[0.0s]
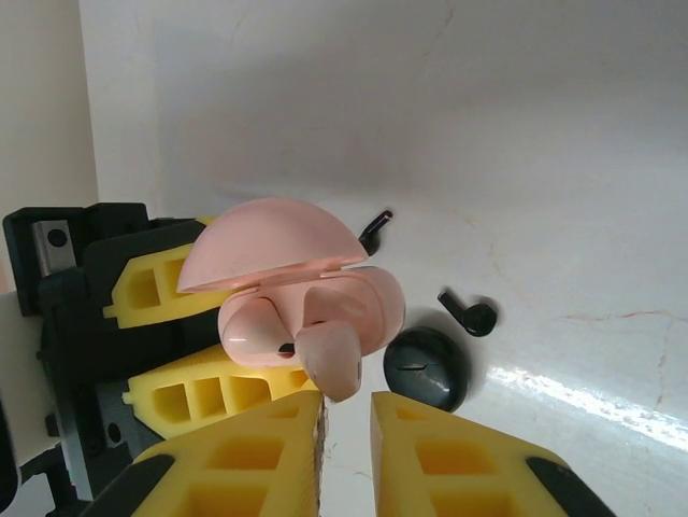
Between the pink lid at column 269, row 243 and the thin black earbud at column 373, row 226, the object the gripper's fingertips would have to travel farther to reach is the thin black earbud.
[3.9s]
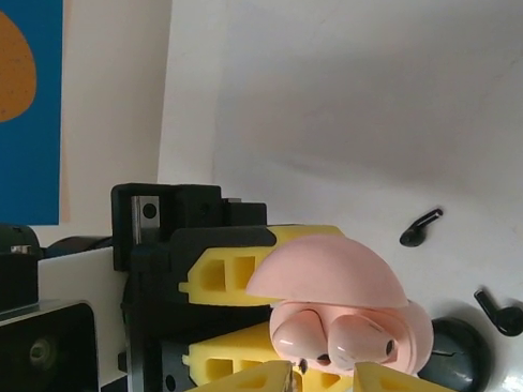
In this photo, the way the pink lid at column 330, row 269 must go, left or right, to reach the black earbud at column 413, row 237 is right.
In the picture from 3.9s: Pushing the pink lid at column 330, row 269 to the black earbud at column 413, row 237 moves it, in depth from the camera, farther
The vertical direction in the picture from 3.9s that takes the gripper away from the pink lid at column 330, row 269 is down.
